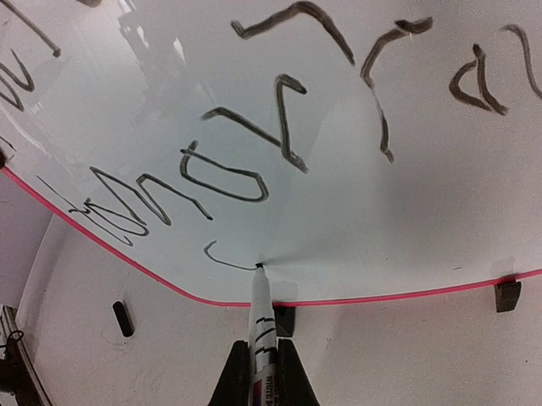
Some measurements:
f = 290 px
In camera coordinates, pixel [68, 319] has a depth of 0.340 metres.
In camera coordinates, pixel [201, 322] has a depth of 0.240 metres.
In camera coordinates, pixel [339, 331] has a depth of 0.186 metres.
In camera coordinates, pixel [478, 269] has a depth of 0.125 metres.
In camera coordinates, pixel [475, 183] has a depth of 0.077 metres.
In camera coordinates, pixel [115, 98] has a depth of 0.070 metres.
